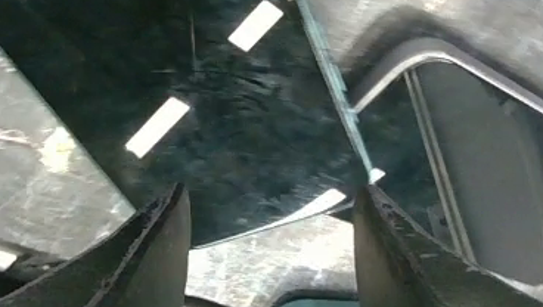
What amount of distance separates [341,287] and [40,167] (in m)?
0.129

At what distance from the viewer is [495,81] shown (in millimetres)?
182

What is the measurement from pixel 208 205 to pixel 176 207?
0.209ft

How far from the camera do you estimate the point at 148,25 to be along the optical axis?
0.147 m

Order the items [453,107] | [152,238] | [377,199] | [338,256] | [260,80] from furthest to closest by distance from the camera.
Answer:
[338,256], [453,107], [260,80], [377,199], [152,238]

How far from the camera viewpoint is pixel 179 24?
0.484 feet

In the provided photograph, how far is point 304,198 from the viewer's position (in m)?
0.197

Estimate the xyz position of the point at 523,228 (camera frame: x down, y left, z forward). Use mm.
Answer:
(28, -94, 237)

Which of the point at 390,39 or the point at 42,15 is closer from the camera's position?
the point at 42,15

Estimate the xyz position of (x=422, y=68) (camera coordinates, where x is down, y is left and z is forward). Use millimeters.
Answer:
(-23, -41, 173)

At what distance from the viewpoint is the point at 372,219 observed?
122 mm

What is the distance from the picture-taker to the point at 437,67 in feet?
0.571

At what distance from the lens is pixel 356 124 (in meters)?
0.179

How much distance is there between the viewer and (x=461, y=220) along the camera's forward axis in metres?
0.228

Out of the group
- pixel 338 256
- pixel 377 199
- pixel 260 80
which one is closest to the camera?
pixel 377 199

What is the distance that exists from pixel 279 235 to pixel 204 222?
0.127 ft

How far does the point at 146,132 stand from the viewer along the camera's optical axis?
17.0cm

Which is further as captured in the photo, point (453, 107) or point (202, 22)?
point (453, 107)

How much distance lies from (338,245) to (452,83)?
85 mm

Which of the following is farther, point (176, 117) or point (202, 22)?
point (176, 117)

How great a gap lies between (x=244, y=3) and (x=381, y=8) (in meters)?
0.042

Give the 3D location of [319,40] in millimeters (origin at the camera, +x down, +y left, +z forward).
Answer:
(-28, -12, 155)

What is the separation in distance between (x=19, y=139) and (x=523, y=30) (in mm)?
146
